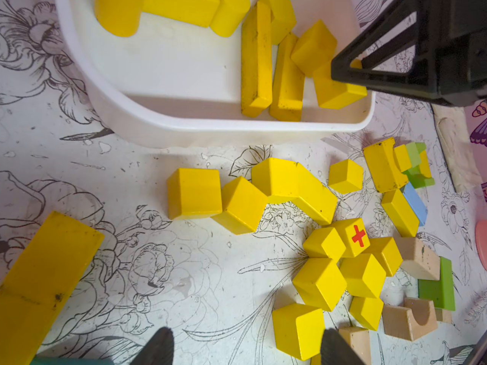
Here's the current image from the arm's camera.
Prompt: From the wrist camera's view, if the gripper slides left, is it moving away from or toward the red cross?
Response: away from

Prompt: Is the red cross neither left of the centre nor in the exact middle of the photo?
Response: yes

